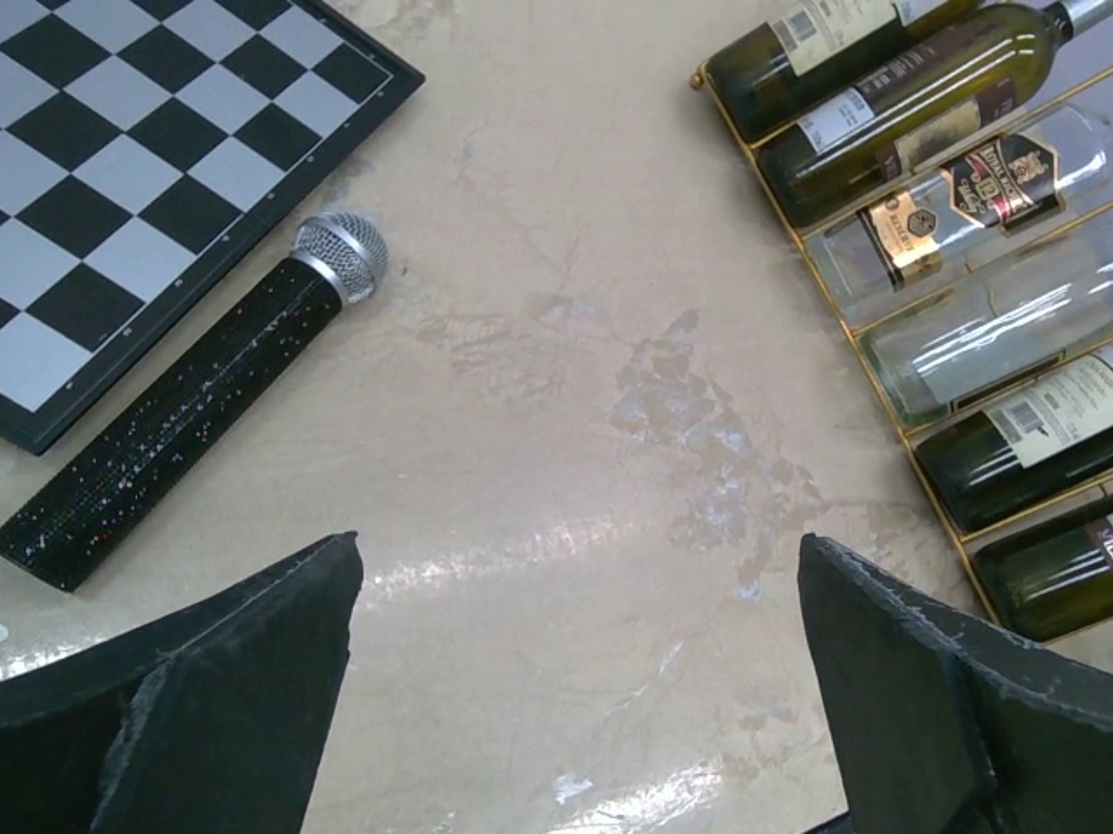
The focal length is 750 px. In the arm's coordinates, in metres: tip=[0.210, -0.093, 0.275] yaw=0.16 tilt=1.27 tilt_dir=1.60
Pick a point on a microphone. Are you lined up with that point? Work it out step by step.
Microphone: at (77, 520)
Spot straight below the gripper: (391, 660)
Offset right in the picture ≈ -0.140 m
Offset up in the picture ≈ 0.048 m
Picture right, in the arm's axes = (cos(yaw), sin(yaw)) = (cos(0.16), sin(0.16)) = (0.987, 0.159)
Picture up, in the arm's axes = (-sin(yaw), cos(yaw)) = (-0.159, 0.987)
Move = offset right × picture right + offset up × picture up = -0.140 × (0.987, 0.159) + 0.048 × (-0.159, 0.987) = (-0.146, 0.025) m
Goal = tip + move = (0.210, -0.093) + (-0.146, 0.025) = (0.064, -0.068) m
Length of the move = √((-0.146)² + 0.025²) = 0.148 m
Lined up (within 0.02 m)? 0.148 ≥ 0.02, so no
